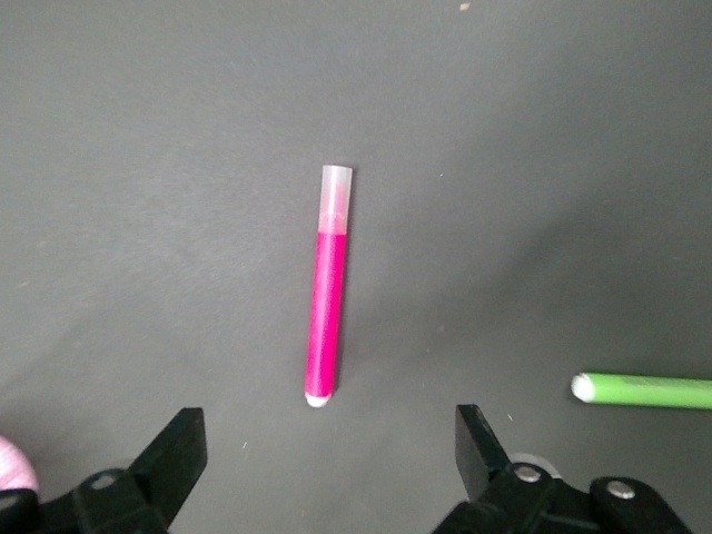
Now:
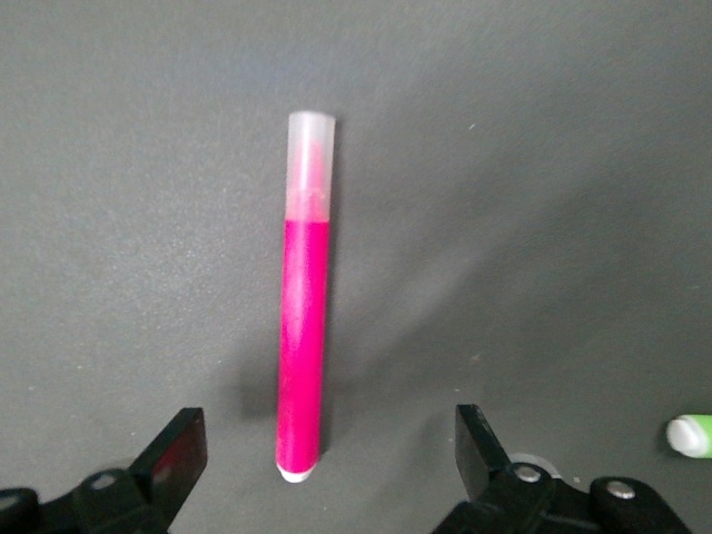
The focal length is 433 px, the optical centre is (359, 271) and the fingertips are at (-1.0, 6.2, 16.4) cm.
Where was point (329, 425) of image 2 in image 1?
[341, 369]
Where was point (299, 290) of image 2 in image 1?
[325, 278]
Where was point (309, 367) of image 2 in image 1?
[330, 329]
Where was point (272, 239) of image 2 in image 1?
[308, 244]
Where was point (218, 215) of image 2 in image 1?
[273, 227]
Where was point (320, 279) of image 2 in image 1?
[340, 271]
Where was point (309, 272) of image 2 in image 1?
[333, 266]
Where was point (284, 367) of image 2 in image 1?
[313, 327]
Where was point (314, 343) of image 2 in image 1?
[334, 313]
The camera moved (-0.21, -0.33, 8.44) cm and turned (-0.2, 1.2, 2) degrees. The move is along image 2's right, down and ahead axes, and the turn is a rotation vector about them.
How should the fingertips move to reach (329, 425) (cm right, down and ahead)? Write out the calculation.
In image 1: (341, 369)
Lens distortion: small
Without the rotation = (341, 369) rotated by (0.2, -1.2, -2) degrees = (335, 368)
Disparity in y = 368 − 425 = -57 px
Pixels from centre = 368 − 271 = 97 px
Depth = (focal length × move down − pixels from centre × move ahead) / disparity = (433 × (-0.33) − 97 × 8.44) / (-57) = (-142.89 − 818.68) / (-57) = -961.57 / (-57) = 16.9 cm
Right of the camera = (x − centre x) × depth / focal length = (329 − 359) × 16.9 / 433 = -1.2 cm
Down from the camera = (y − centre y) × depth / focal length = (425 − 271) × 16.9 / 433 = 6.0 cm
From the fingertips = (right, down, depth) − fingertips = (-1.2, 6.0, 16.9) − (-1.0, 6.2, 16.4) = (-0.2, -0.2, 0.5) cm
Between the fingers? yes
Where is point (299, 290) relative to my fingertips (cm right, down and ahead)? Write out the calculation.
In image 1: (325, 278)
Lens distortion: small
Without the rotation = (325, 278) rotated by (0.2, -1.2, -2) degrees = (316, 278)
Disparity in x = 316 − 299 = 17 px
Pixels from centre = 316 − 359 = -43 px
Depth = (focal length × move right − pixels from centre × move ahead) / disparity = (433 × (-0.21) − (-43) × 8.44) / 17 = (-90.93 − (-362.92)) / 17 = 271.99 / 17 = 16.0 cm
Right of the camera = (x − centre x) × depth / focal length = (299 − 359) × 16.0 / 433 = -2.2 cm
Down from the camera = (y − centre y) × depth / focal length = (290 − 271) × 16.0 / 433 = 0.7 cm
From the fingertips = (right, down, depth) − fingertips = (-2.2, 0.7, 16.0) − (-1.0, 6.2, 16.4) = (-1.2, -5.5, -0.4) cm
Between the fingers? no
